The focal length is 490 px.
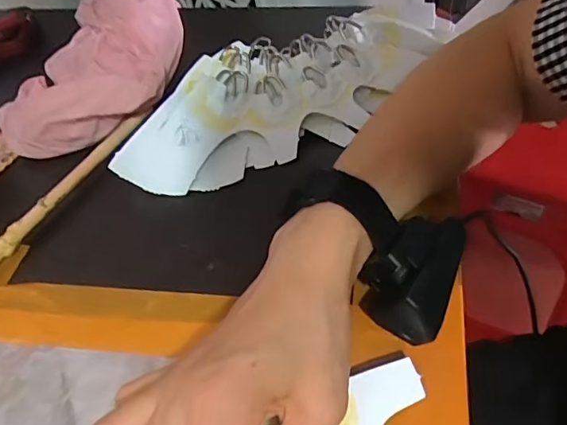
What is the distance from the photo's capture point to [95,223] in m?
0.340

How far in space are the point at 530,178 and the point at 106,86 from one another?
495mm

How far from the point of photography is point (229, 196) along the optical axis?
1.134ft

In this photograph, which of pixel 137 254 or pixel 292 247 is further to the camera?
pixel 137 254

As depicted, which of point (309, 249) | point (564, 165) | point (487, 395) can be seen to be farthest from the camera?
point (564, 165)

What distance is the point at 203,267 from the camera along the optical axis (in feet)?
1.032

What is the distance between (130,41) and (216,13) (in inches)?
4.66

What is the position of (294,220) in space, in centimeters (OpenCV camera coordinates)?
(0.6, 0.4, 26.1)

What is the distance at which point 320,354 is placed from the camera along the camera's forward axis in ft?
0.700

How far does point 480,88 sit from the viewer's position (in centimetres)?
30.7

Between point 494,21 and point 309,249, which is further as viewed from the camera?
point 494,21

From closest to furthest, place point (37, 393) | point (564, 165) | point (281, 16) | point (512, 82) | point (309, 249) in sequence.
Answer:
point (309, 249) → point (37, 393) → point (512, 82) → point (281, 16) → point (564, 165)

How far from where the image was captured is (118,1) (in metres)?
0.436

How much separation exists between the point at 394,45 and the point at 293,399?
0.884 ft

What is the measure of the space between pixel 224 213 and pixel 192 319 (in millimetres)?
80

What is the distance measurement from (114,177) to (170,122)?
0.056m

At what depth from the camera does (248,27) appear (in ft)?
1.636

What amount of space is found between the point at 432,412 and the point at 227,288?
0.133 metres

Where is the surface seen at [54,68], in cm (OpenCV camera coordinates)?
(-19.6, -12.4, 42.4)

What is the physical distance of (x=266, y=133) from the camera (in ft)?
1.183

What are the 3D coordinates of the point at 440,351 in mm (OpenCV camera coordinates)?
(82, 72, 256)

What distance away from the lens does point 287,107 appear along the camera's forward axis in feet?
1.177
